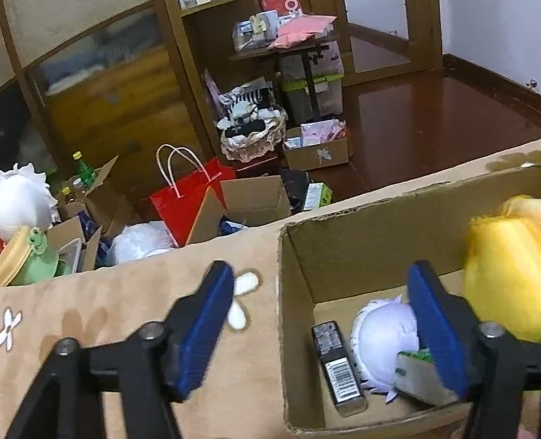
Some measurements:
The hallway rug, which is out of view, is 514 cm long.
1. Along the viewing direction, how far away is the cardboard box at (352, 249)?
24.1 centimeters
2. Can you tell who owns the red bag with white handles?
No, the photo can't show that
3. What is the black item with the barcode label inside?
An open tan bin
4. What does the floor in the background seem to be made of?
Dark brown wood or a wood-look material
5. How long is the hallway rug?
The hallway rug is 514 cm long.
